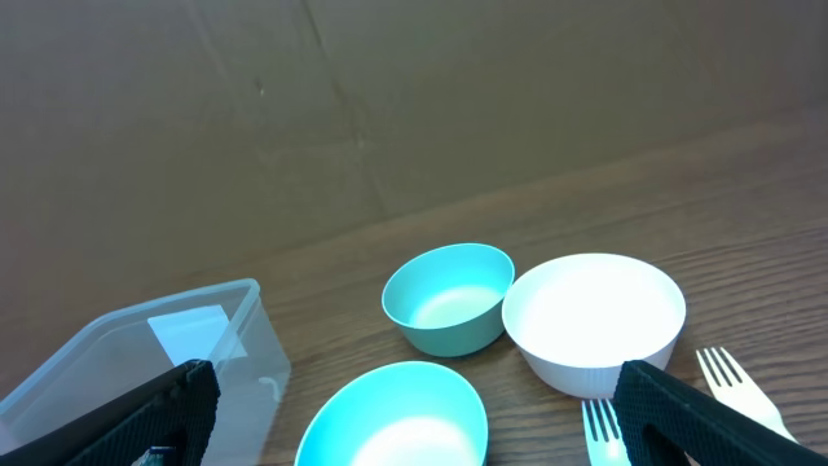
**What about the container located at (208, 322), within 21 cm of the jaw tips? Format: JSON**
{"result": false}

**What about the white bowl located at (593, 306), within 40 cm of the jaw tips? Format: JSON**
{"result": true}

